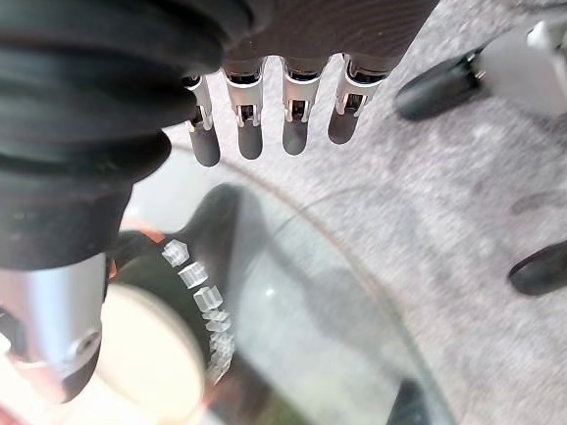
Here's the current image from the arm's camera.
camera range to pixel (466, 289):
0.607 m
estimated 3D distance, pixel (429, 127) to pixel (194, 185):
0.437 m
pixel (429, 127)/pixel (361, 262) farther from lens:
pixel (361, 262)
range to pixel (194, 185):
0.265 m
